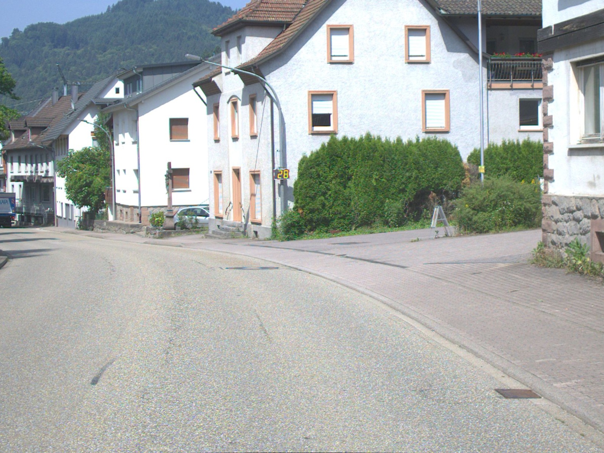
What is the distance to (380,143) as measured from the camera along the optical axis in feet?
160

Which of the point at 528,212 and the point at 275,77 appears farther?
the point at 275,77

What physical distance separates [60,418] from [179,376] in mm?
2395

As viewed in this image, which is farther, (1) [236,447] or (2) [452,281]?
(2) [452,281]

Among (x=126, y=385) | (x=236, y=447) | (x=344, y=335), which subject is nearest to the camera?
(x=236, y=447)

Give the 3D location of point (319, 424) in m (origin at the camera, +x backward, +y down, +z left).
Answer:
(-8.91, 1.36, -0.12)

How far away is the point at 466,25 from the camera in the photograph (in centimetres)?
5438

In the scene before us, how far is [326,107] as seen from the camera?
175 ft

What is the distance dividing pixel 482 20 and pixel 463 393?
4601cm

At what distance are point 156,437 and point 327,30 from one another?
45.6 metres

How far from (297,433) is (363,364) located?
11.8ft

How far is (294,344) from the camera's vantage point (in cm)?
1393

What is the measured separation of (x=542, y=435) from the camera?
8.77m

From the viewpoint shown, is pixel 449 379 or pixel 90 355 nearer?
pixel 449 379

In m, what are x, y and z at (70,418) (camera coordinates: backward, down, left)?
(-9.14, 1.35, 1.63)

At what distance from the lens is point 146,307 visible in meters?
18.7

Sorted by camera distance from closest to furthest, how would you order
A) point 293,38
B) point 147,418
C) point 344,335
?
point 147,418, point 344,335, point 293,38

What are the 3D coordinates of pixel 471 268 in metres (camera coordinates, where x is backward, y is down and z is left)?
(-23.63, 0.77, -3.09)

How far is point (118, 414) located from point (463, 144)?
41692 mm

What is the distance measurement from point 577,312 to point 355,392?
20.5 ft

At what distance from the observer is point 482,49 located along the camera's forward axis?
181 feet

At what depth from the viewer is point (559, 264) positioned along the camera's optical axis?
2172 cm

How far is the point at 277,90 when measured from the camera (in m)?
52.7
